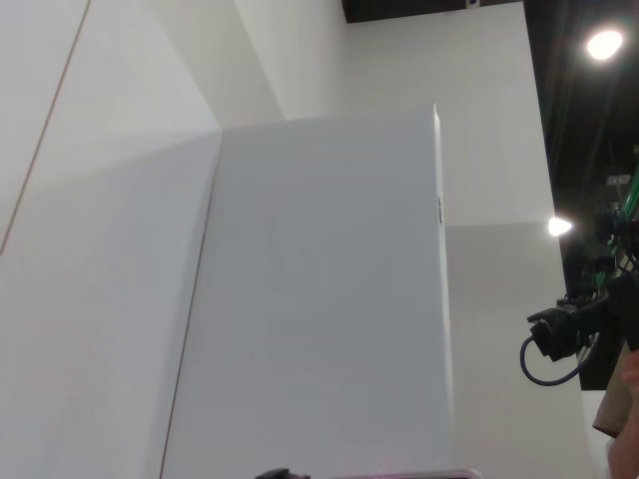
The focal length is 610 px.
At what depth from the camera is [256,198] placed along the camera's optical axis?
3.348 feet

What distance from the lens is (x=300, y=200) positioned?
99.2 cm

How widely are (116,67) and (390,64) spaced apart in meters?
1.715

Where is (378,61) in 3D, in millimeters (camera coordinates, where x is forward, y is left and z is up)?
(2368, -256, 703)

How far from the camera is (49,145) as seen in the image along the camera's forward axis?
0.657 meters

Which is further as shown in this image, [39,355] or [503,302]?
[503,302]

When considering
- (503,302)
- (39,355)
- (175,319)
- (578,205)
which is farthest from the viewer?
(578,205)

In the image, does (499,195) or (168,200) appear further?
(499,195)

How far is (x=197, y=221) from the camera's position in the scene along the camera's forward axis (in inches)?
39.20

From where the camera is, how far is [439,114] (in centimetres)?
217.0

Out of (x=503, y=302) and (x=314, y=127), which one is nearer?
(x=314, y=127)

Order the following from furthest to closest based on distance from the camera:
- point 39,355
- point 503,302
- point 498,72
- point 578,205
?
point 578,205, point 498,72, point 503,302, point 39,355

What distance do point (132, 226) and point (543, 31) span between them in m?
2.921

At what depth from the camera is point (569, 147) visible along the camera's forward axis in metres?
3.645

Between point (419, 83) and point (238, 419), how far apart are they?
1722 mm

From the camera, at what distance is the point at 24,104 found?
24.55 inches

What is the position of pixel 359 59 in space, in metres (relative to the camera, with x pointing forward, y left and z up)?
(2.401, -0.185, 0.721)

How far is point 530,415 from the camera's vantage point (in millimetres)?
1608

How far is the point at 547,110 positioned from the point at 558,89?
0.545ft

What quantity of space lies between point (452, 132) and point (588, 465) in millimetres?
1127

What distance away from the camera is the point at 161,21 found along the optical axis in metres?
0.931

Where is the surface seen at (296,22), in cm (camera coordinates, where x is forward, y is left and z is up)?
(172.3, 4.7, 62.1)

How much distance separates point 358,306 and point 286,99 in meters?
0.859
